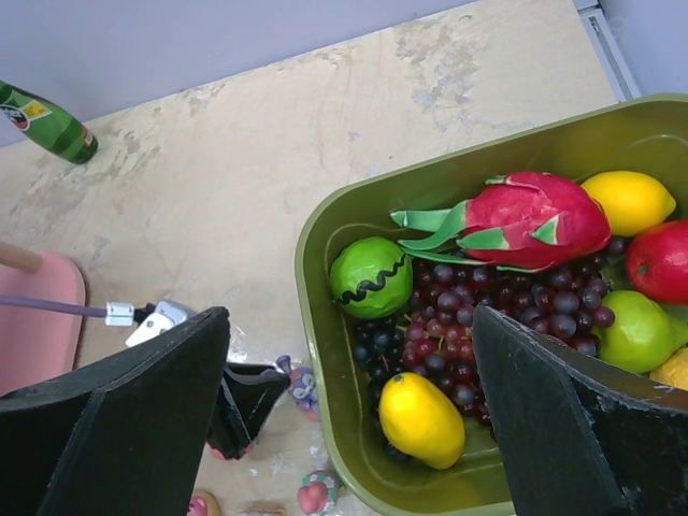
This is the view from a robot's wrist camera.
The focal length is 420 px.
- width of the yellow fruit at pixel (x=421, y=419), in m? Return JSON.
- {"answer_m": 0.064}
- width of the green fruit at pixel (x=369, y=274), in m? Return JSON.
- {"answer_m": 0.079}
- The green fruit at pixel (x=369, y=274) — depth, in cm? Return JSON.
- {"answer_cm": 38.8}
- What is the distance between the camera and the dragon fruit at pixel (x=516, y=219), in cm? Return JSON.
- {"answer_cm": 35.6}
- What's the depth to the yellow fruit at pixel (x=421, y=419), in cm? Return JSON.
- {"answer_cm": 35.6}
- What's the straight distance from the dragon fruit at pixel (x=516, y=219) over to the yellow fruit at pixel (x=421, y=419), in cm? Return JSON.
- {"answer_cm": 18.7}
